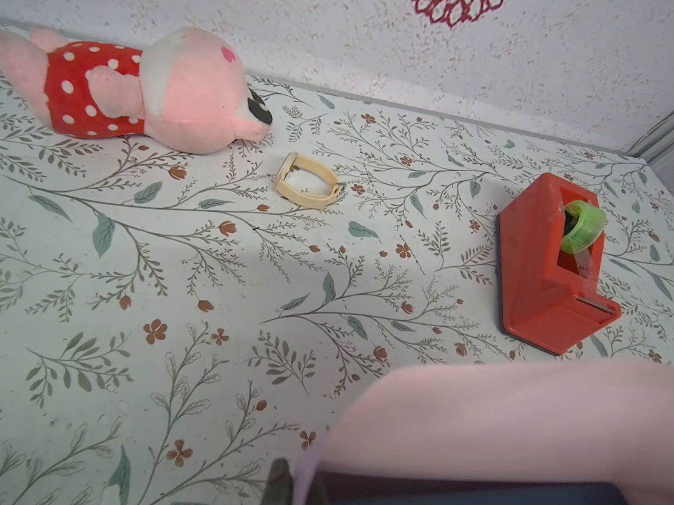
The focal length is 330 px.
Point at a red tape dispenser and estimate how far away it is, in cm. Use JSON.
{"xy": [556, 309], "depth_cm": 26.6}
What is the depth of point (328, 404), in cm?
23.9
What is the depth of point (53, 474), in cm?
18.6
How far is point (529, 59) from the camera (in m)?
0.462
